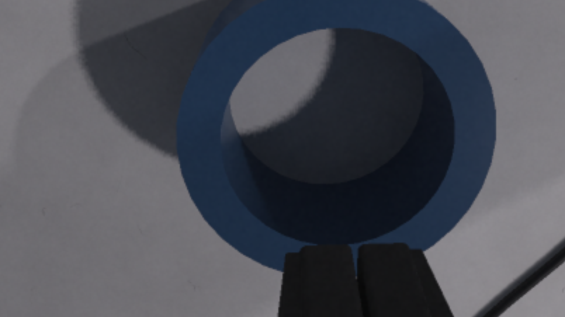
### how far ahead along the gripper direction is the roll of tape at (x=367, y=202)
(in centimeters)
Estimated 12.9 centimeters.

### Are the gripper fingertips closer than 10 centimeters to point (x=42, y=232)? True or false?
False

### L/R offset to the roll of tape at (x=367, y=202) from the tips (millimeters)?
Something like 19 millimeters to the right.

